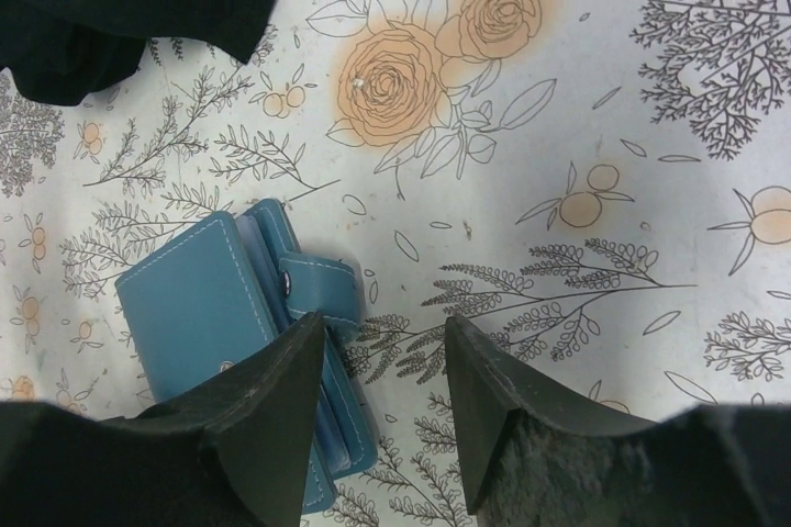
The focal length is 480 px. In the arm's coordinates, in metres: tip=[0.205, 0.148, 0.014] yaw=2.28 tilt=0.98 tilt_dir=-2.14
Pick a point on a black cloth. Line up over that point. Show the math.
Black cloth: at (66, 44)
Spot straight below the gripper: (399, 324)
Error right in the image ≈ -0.116 m
Error up in the image ≈ 0.103 m
Image right, in the arm's axes = (cos(yaw), sin(yaw)) = (cos(2.28), sin(2.28)) = (-0.651, 0.759)
Image up, in the arm's axes = (-sin(yaw), cos(yaw)) = (-0.759, -0.651)
Move = error right × image right + error up × image up = -0.116 × (-0.651, 0.759) + 0.103 × (-0.759, -0.651) = (-0.003, -0.155) m
Target = tip + move = (0.205, 0.148) + (-0.003, -0.155) = (0.202, -0.007) m
Distance to move = √((-0.003)² + (-0.155)²) = 0.155 m
Lined up before moving (within 0.02 m)? 0.155 ≥ 0.02, so no
